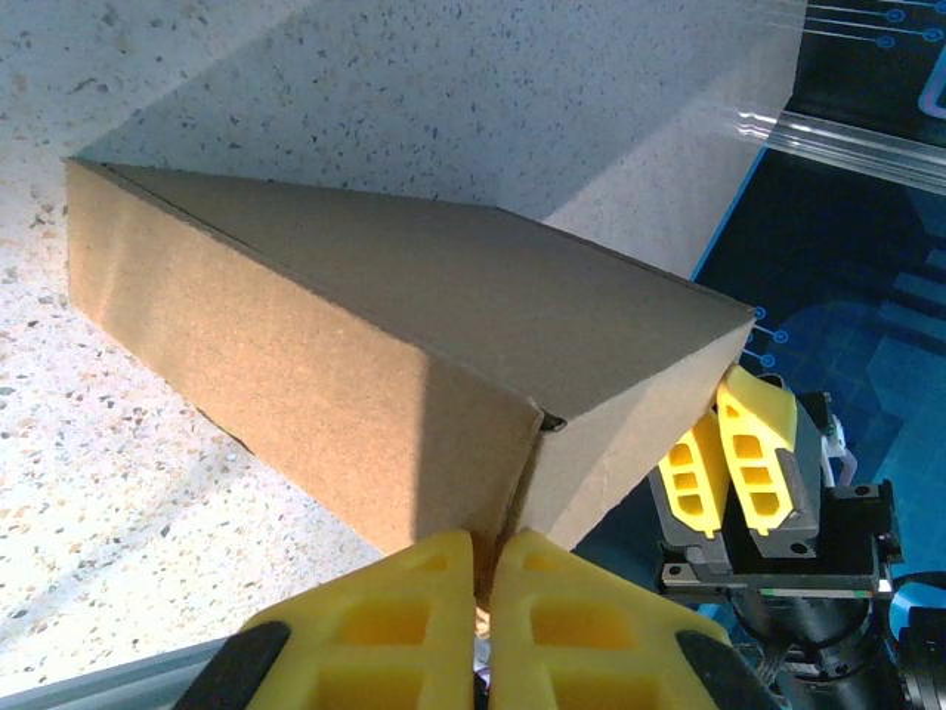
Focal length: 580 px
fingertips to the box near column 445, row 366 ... 3.3 centimetres
